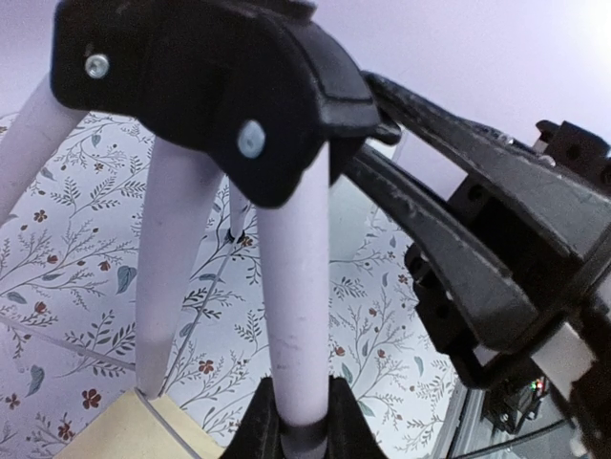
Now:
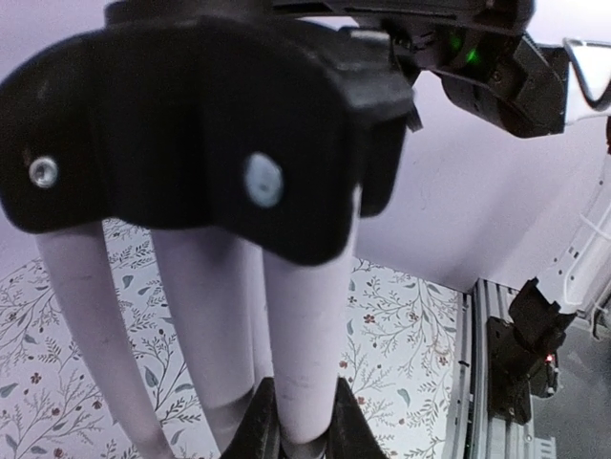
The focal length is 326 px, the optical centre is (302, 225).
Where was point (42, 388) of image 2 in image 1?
[44, 229]
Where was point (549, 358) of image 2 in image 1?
[539, 385]
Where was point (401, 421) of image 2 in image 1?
[412, 388]
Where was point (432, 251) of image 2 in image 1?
hidden
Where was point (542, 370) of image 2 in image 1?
[530, 394]
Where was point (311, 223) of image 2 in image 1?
moved
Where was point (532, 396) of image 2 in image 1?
[519, 414]
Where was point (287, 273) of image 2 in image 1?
moved
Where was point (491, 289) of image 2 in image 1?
hidden
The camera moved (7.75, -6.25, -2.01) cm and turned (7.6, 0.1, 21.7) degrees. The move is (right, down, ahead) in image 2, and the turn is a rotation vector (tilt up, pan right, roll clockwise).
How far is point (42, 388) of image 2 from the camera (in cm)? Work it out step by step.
Match in image 1: (44, 229)
Lens distortion: too large to triangulate
Depth by eye ≈ 27.4 cm
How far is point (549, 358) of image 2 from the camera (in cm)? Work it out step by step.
Match in image 1: (539, 385)
Lens distortion: too large to triangulate
Depth by eye ≈ 39.2 cm
